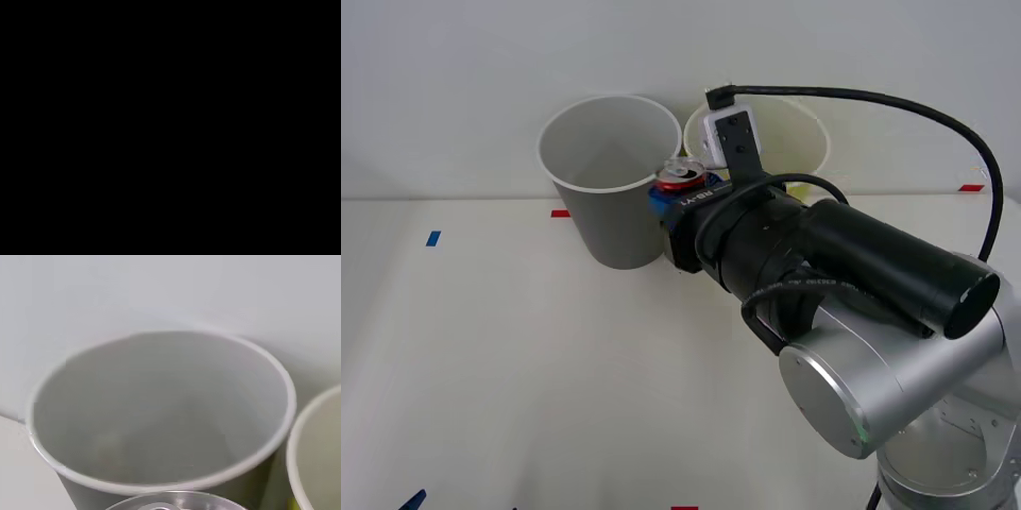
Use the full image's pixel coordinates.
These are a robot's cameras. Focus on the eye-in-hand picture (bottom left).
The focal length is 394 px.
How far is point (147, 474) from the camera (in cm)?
47.2
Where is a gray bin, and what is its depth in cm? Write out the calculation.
Location: (77, 488)
Endpoints: (28, 432), (293, 416)
Apparent span = √((293 − 28)² + (432 − 416)²) = 265 px
Physical span ≈ 18.8 cm
Depth = focal length × physical span ÷ apparent span = 394 × 18.8 ÷ 265 = 28.0 cm
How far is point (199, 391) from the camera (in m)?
0.41
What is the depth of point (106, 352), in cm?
37.1
